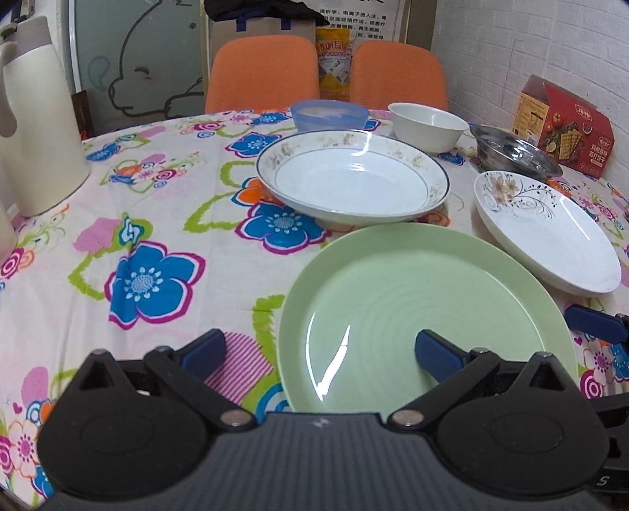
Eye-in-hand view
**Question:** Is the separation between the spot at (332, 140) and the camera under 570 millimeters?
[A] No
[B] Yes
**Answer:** B

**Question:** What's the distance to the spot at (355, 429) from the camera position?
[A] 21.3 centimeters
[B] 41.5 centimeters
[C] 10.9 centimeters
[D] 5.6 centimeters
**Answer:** D

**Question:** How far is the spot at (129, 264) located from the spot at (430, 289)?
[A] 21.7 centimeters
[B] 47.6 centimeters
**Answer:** A

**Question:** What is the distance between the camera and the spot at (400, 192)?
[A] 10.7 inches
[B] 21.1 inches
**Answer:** A

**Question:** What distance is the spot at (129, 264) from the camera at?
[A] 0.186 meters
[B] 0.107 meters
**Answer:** A

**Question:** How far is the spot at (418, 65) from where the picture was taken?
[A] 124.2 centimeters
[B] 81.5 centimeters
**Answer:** B

